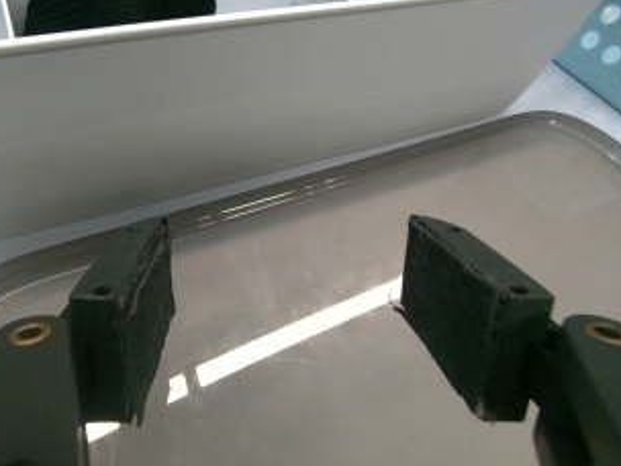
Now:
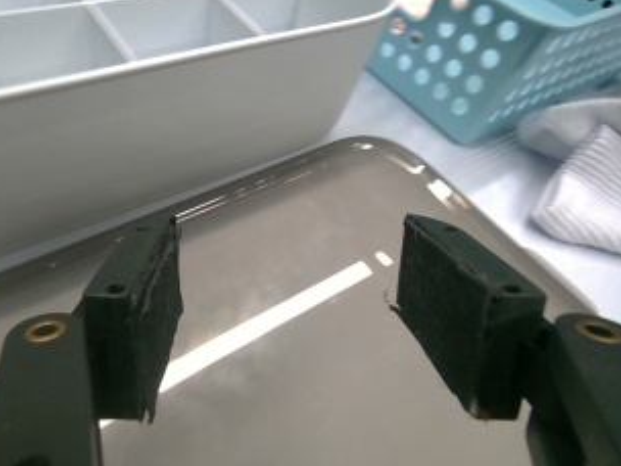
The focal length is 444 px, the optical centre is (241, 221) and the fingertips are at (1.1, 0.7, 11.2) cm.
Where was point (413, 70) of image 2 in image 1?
[602, 48]
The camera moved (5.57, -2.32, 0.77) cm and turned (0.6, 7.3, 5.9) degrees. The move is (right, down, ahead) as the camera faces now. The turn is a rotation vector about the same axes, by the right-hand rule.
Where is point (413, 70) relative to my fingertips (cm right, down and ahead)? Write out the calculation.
Same point in image 1: (602, 48)
Lens distortion: small
Without the rotation = (602, 48) rotated by (-0.6, -7.3, -5.9) degrees = (498, 37)
Disparity in x = 498 - 413 = 85 px
Pixels from centre = 498 - 241 = 257 px
Depth = (focal length * move right - pixels from centre * move ahead) / disparity = (444 * 5.57 - 257 * 0.77) / 85 = (2473.08 - 197.89) / 85 = 2275.19 / 85 = 26.8 cm
Right of the camera = (x - centre x) * depth / focal length = (413 - 241) * 26.8 / 444 = 10.4 cm
Down from the camera = (y - centre y) * depth / focal length = (70 - 221) * 26.8 / 444 = -9.1 cm
From the fingertips = (right, down, depth) - fingertips = (10.4, -9.1, 26.8) - (1.1, 0.7, 11.2) = (9.3, -9.8, 15.6) cm
Is that point where the fingertips would close? no
